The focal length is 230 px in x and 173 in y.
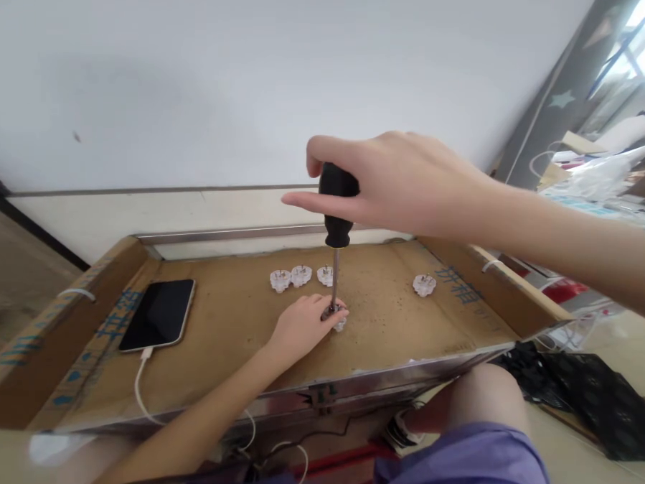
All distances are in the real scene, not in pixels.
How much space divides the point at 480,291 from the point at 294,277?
34.1 cm

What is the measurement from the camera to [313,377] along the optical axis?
0.29 meters

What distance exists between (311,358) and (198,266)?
0.33 metres

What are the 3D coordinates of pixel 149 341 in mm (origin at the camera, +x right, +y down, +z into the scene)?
(-321, 245, 441)

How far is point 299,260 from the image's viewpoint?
50.7 cm

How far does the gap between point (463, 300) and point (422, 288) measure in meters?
0.08

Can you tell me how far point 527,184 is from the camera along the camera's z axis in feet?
1.37

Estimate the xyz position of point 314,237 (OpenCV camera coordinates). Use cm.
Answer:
(-2.0, -1.5, 56.8)

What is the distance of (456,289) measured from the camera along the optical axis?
41.3 centimetres

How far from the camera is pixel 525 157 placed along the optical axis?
1.291 feet

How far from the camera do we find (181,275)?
46.0 centimetres

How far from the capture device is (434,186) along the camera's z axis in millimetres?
110

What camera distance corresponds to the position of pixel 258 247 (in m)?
0.54

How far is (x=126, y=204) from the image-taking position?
1.507 ft

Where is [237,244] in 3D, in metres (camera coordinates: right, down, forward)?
(-0.198, 0.007, 0.547)

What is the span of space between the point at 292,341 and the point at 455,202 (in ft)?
0.90
